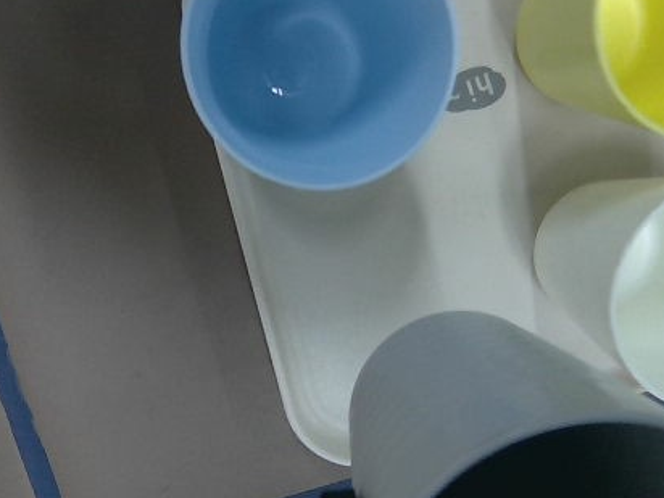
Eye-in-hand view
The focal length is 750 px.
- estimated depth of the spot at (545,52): 26.7 cm.
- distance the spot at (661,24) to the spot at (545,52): 5.7 cm.
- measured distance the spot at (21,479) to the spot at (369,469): 22.0 cm.
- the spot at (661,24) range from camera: 28.9 cm.
